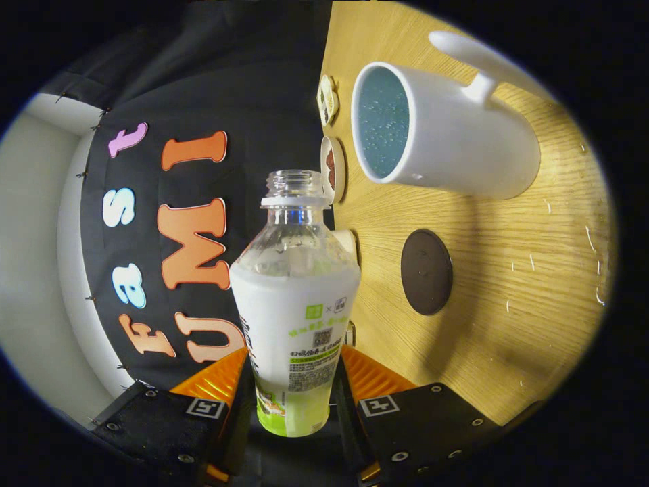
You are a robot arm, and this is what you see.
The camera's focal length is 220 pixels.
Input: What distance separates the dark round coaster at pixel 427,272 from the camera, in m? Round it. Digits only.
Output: 0.22
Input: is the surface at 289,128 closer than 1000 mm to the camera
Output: Yep.
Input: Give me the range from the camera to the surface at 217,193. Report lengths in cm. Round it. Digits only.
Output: 68
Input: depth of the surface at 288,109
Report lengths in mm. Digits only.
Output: 695
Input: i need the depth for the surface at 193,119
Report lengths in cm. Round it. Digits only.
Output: 65
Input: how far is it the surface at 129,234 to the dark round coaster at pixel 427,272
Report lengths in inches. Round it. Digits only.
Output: 40
